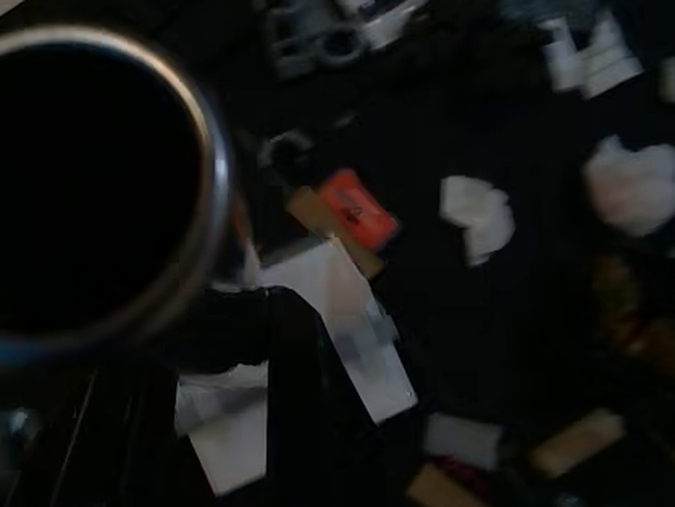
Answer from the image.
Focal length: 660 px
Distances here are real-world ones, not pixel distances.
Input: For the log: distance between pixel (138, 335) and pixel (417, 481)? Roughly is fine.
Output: 0.59m
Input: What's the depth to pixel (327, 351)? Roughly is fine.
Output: 0.09m
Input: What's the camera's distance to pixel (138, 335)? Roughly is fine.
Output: 0.06m
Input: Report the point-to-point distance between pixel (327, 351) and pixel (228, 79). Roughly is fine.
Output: 0.63m
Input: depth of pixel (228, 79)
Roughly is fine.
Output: 0.68m
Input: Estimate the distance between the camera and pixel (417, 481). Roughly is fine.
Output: 0.60m
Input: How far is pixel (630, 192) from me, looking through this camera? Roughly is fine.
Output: 0.61m
